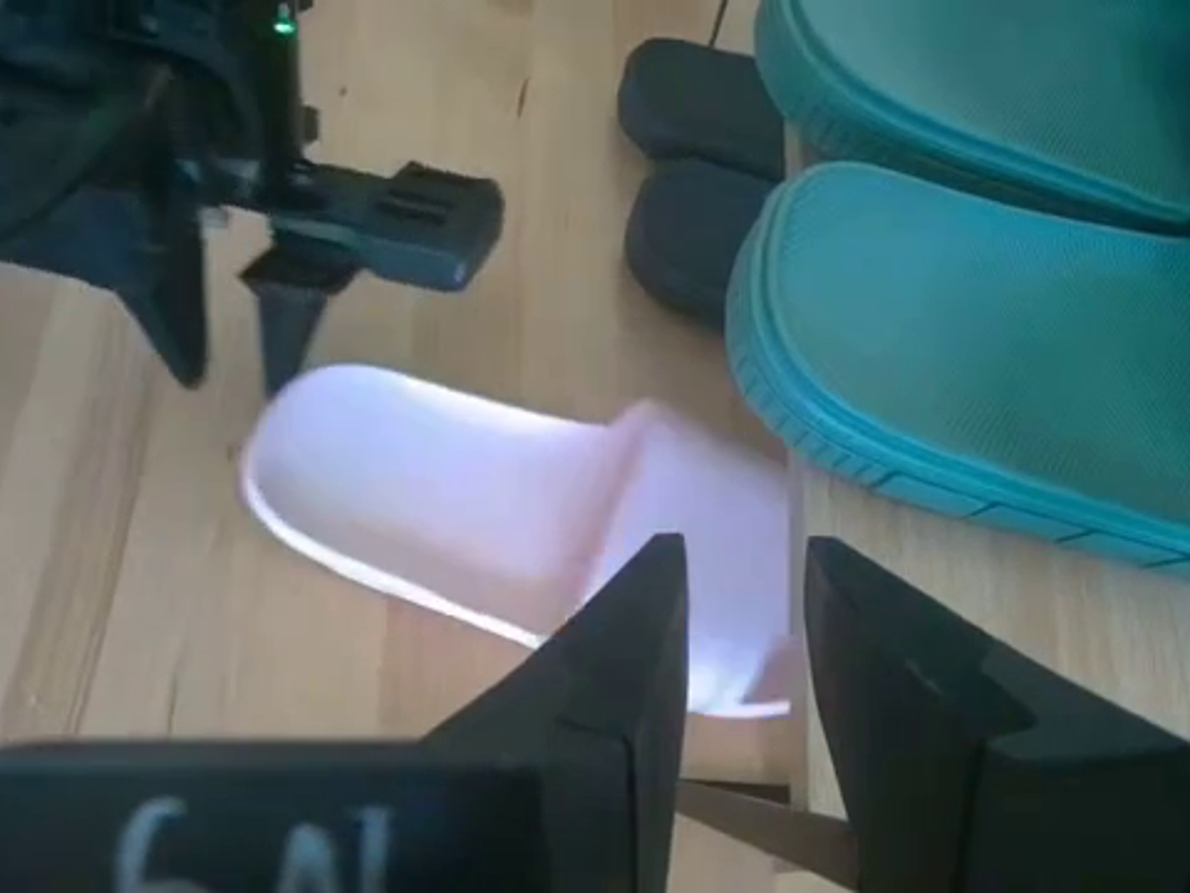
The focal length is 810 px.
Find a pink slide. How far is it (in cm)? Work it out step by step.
Position in the image: (472, 504)
Endpoints: (496, 633), (577, 422)
Size in the image = √((577 − 496)² + (633 − 422)²) = 226 px
Physical size ≈ 9.6 cm
Depth = focal length × physical size ÷ size in the image = 810 × 9.6 ÷ 226 = 34.4 cm
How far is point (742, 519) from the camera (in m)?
0.348
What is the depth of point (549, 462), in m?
0.343
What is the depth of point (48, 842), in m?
0.034
